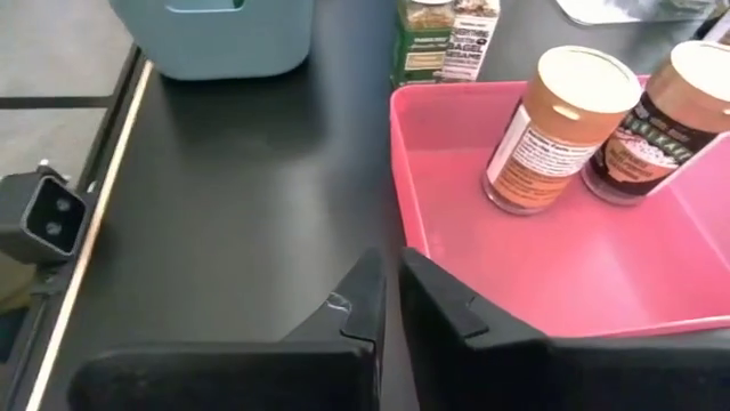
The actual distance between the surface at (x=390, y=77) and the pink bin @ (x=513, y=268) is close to 220 mm.
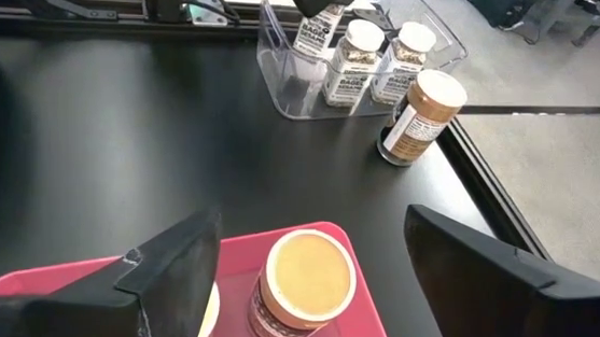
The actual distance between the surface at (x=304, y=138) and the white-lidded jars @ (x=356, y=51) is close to 122 mm.
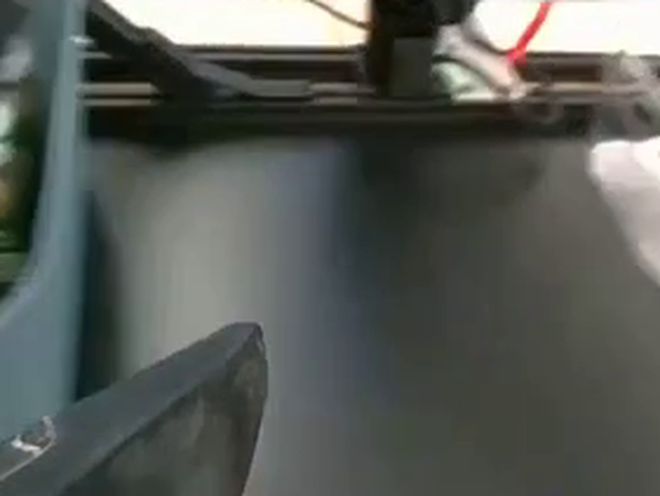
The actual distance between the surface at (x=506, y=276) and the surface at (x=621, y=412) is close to 105 mm.
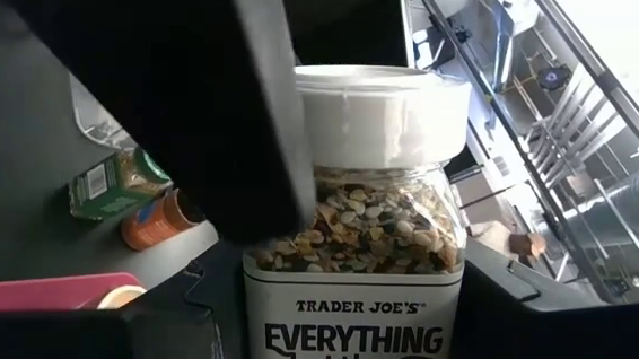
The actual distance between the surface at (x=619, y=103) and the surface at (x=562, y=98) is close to 1546 mm.
